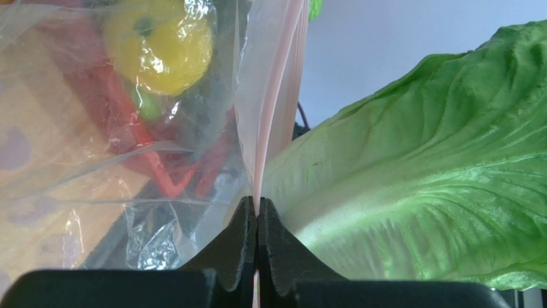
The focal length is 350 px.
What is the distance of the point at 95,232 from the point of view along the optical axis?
0.32 meters

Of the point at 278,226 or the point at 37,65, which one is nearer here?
the point at 278,226

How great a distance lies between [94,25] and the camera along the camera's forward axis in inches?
11.74

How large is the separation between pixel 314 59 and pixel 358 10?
0.529 ft

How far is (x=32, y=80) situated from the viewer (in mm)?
273

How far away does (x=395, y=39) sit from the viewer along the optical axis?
0.70m

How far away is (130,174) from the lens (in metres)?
0.34

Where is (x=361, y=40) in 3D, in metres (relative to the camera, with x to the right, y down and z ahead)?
(0.181, -0.234, 0.730)

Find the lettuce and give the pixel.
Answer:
(459, 180)

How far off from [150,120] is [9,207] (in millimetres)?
140

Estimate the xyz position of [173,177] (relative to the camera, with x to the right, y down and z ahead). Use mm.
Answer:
(-108, 25, 372)

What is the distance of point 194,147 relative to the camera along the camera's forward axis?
37.9 cm

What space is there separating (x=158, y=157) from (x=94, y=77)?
9.8 centimetres

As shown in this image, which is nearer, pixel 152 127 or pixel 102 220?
pixel 102 220

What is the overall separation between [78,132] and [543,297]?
4533mm

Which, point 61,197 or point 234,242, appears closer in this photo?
point 234,242

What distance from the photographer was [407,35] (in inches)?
27.04

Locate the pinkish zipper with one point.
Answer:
[274, 84]

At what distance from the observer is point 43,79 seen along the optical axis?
279 millimetres
